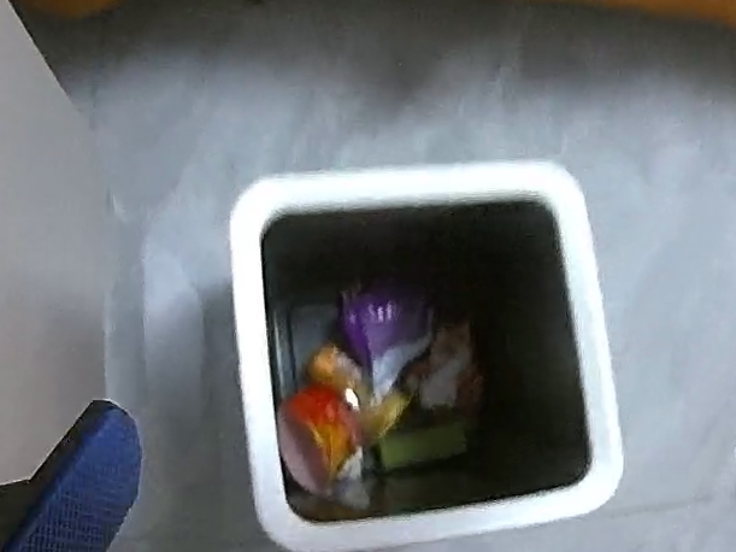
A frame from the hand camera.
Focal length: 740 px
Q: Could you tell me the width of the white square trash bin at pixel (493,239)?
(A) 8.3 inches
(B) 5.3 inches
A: (A)
